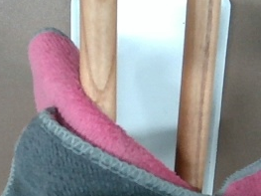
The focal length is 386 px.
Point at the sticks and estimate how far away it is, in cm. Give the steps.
Pixel: (98, 48)
Opposite edges: (80, 49), (116, 49)
Span in pixels = 116 - 80 = 36 px
Actual span ~ 1.4 cm
Depth = focal length * actual span / span in pixels = 386 * 1.4 / 36 = 15.0 cm
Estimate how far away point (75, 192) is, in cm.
14.7
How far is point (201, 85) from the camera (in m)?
0.172
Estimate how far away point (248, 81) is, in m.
0.270
